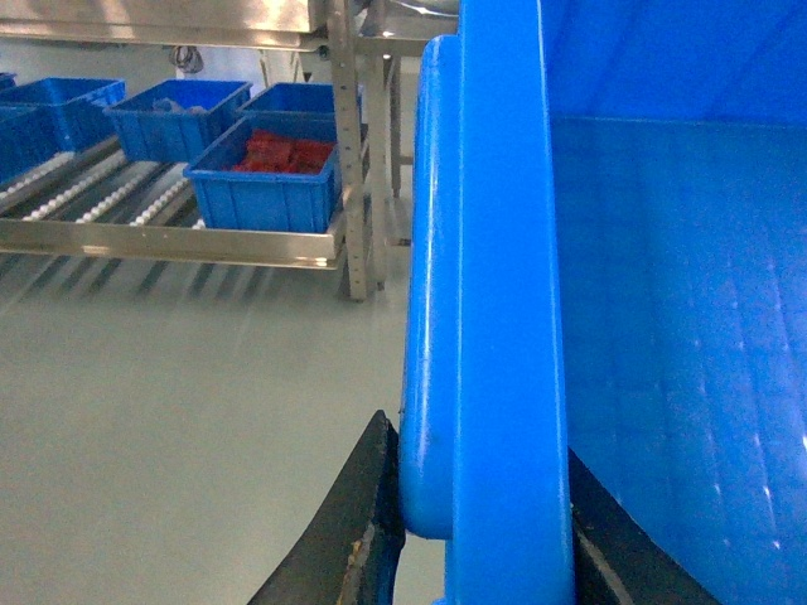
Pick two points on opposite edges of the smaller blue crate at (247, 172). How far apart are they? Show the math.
Physical size ≈ 38.0 cm
Opposite edges: (186, 170), (339, 177)
Apparent size = sqrt((339 - 186)^2 + (177 - 170)^2) = 153 px
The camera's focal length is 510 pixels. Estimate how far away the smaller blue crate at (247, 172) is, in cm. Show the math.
Distance = focal length * physical size / apparent size = 510 * 38.0 / 153 = 126.7 cm
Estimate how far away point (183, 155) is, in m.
1.688
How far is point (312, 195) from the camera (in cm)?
127.0
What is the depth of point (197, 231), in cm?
129.8
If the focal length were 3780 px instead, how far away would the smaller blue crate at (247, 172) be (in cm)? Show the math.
Distance = focal length * physical size / apparent size = 3780 * 38.0 / 153 = 938.8 cm
